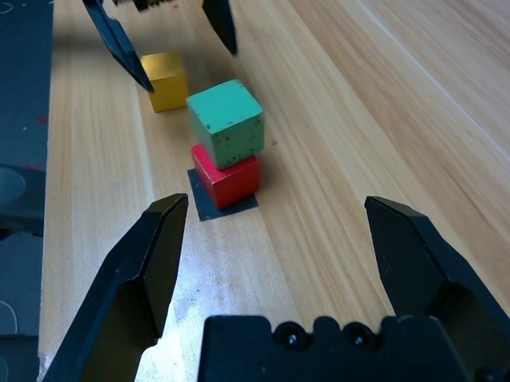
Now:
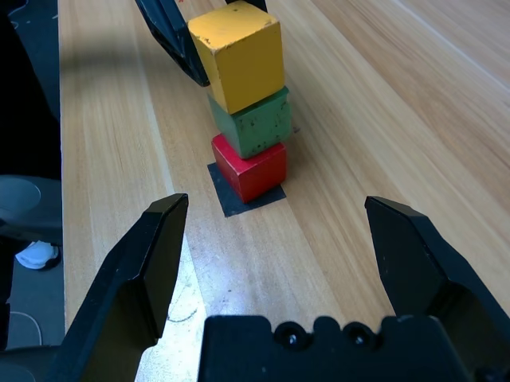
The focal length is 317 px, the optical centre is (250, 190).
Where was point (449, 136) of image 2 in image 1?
[414, 158]
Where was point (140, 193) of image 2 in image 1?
[121, 193]
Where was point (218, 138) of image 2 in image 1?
[197, 147]
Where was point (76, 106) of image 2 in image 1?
[66, 103]
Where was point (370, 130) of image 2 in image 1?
[343, 148]
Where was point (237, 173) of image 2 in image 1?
[211, 182]
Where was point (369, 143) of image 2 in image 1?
[340, 160]
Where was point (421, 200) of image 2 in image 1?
hidden
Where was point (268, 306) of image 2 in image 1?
[231, 307]
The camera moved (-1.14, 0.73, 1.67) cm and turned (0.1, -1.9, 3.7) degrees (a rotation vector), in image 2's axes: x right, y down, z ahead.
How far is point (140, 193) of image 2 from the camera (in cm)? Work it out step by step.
Match in image 1: (121, 193)
Lens distortion: small
Without the rotation = (121, 193) rotated by (-0.1, 1.9, -3.7) degrees = (134, 201)
Shift in y = 201 - 193 = 8 px, too small to triangulate
Estimated depth ~ 25.8 cm
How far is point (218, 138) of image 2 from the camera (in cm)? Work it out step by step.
Match in image 1: (197, 147)
Lens distortion: small
Without the rotation = (197, 147) rotated by (-0.1, 1.9, -3.7) degrees = (205, 151)
Shift in x = 205 - 218 = -13 px
Pixels from centre = 205 - 250 = -45 px
Depth = (focal length * move right - pixels from centre * move ahead) / shift = (317 * (-1.14) - (-45) * 1.67) / (-13) = (-361.38 - (-75.15)) / (-13) = -286.23 / (-13) = 22.0 cm
